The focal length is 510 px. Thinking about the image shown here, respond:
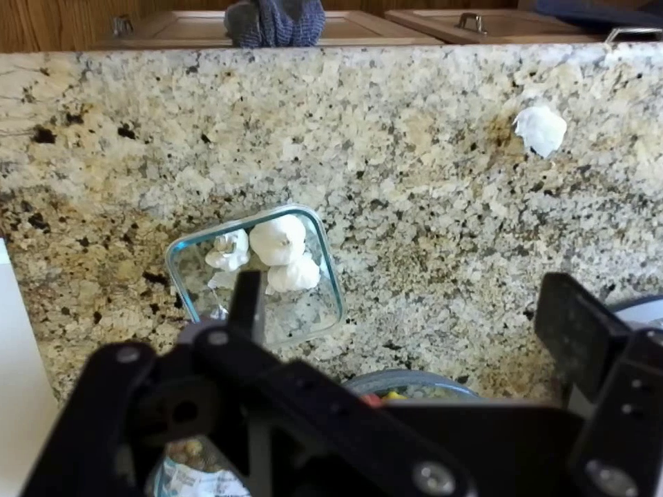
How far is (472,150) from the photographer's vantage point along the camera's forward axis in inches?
22.20

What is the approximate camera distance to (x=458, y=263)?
63.4 cm

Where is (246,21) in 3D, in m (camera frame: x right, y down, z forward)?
(-0.085, -0.227, 0.502)

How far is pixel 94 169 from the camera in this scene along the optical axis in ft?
1.667

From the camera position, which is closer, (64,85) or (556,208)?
(64,85)

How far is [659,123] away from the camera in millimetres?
583

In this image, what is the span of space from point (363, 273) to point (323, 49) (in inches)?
10.29

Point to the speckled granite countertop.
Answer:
(436, 207)

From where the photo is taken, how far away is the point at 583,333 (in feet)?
0.453

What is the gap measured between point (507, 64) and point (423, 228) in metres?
0.195

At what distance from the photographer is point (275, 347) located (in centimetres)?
65.3

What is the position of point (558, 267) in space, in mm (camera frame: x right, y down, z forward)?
(288, 24, 659)

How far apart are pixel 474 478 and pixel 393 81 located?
1.583 feet

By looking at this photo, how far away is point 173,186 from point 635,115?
509 mm

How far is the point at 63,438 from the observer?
0.082m

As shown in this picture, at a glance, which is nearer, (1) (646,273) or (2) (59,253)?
(2) (59,253)

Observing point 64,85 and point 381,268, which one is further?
point 381,268

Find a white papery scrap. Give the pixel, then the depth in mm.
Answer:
[541, 130], 554 mm

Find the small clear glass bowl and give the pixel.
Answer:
[312, 314]

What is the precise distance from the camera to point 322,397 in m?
0.089
